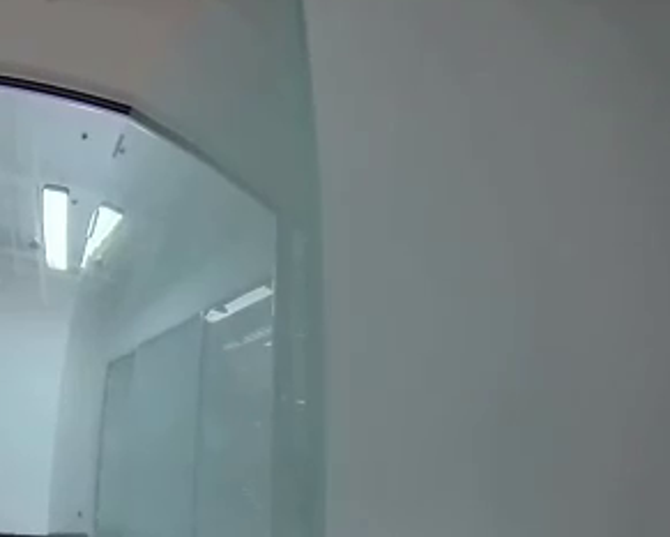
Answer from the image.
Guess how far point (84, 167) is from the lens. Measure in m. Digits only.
2.81
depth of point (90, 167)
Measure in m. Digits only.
2.84
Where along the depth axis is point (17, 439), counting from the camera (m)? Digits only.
2.55
